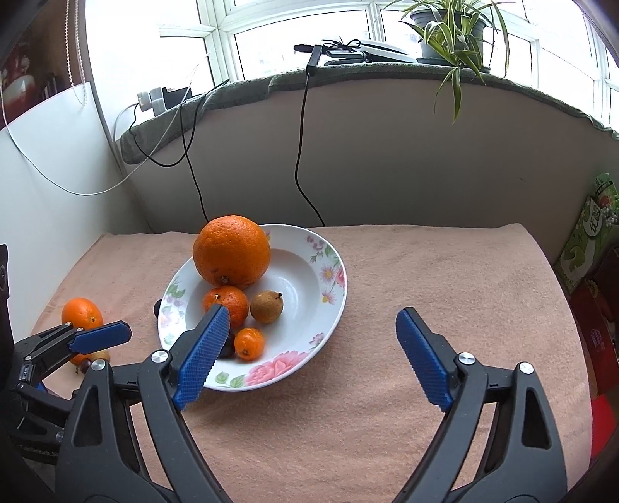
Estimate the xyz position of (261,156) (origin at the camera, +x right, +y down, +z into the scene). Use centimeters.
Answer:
(-8.5, -15.1, 38.4)

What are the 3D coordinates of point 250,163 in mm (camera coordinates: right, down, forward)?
(-106, -142, 395)

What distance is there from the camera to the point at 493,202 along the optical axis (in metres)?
0.358

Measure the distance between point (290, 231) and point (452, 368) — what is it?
0.209 meters

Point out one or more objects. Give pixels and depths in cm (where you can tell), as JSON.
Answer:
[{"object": "flowered white plate", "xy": [336, 293], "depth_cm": 18.3}, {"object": "potted plant", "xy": [448, 23]}, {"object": "towel-covered table", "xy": [444, 279], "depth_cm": 20.4}]

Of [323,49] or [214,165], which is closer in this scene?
[323,49]

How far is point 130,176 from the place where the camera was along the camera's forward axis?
46.9 centimetres

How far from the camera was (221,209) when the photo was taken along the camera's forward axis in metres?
0.468

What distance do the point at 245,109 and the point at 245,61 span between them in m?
0.921

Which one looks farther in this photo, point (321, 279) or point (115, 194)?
point (115, 194)

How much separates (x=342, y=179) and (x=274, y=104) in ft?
0.553

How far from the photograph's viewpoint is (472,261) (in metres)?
0.211

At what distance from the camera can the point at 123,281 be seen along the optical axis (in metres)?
0.281

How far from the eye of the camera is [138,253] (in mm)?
329

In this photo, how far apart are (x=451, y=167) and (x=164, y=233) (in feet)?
1.653

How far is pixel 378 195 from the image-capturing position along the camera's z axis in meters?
0.396

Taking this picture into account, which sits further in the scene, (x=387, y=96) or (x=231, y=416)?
(x=387, y=96)

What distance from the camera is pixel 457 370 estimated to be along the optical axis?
6.3cm
